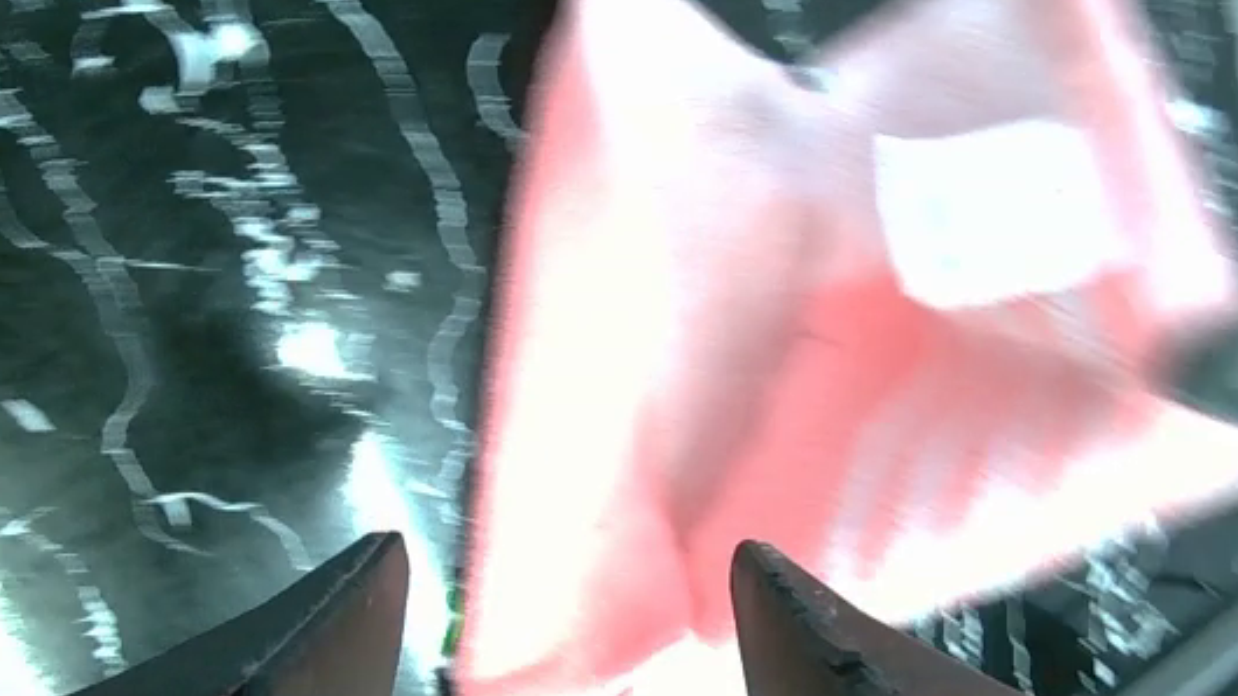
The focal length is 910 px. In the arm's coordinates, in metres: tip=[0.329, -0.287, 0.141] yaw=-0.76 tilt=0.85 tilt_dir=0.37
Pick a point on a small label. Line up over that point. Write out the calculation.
Small label: pixel (1040, 230)
Spot straight below the gripper: (374, 465)
Offset right in the image ≈ 0.098 m
Offset up in the image ≈ 0.060 m
Image right, in the arm's axes = (cos(yaw), sin(yaw)) = (cos(-0.76), sin(-0.76)) = (0.725, -0.689)
Image up, in the arm's axes = (-sin(yaw), cos(yaw)) = (0.689, 0.725)
Move = offset right · image right + offset up · image up = 0.098 · (0.725, -0.689) + 0.060 · (0.689, 0.725) = (0.112, -0.024) m
Goal = tip + move = (0.329, -0.287) + (0.112, -0.024) = (0.441, -0.311) m
Length of the move = √(0.112² + (-0.024)²) = 0.115 m
Already lined up (within 0.02 m)? 0.115 ≥ 0.02, so no
